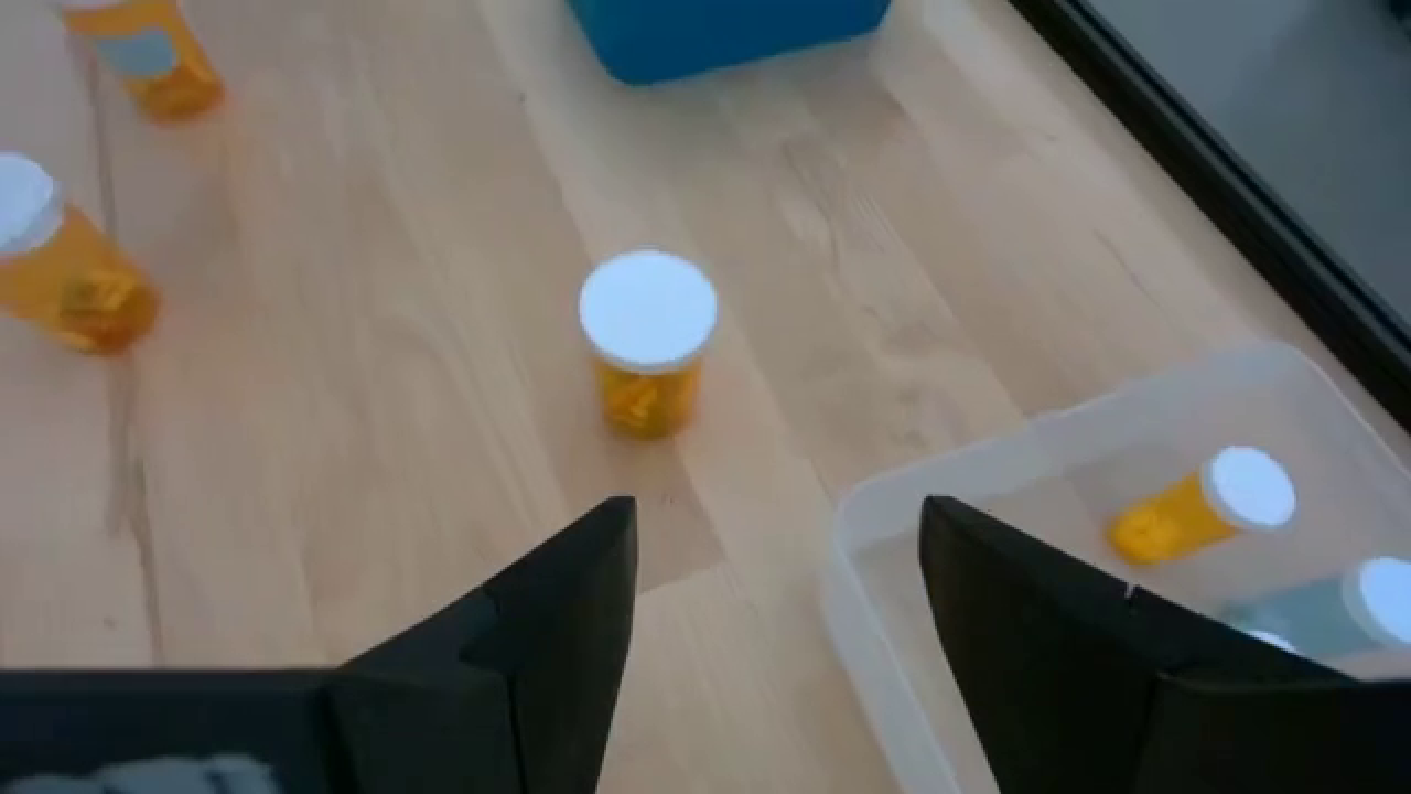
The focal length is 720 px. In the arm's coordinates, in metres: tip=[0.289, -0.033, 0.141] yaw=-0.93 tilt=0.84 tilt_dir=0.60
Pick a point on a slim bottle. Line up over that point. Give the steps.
Slim bottle: pixel (76, 287)
Spot straight below the gripper: (722, 662)
Gap right in the picture ≈ -0.236 m
Gap up in the picture ≈ 0.121 m
Picture right, in the arm's axes = (cos(yaw), sin(yaw)) = (cos(-0.93), sin(-0.93)) = (0.598, -0.802)
Picture up, in the arm's axes = (-sin(yaw), cos(yaw)) = (0.802, 0.598)
Move = gap right × picture right + gap up × picture up = -0.236 × (0.598, -0.802) + 0.121 × (0.802, 0.598) = (-0.044, 0.262) m
New position = tip + move = (0.289, -0.033) + (-0.044, 0.262) = (0.245, 0.229) m
Length of the move = √((-0.044)² + 0.262²) = 0.266 m
Lined up before the move (within 0.02 m)? 0.266 ≥ 0.02, so no
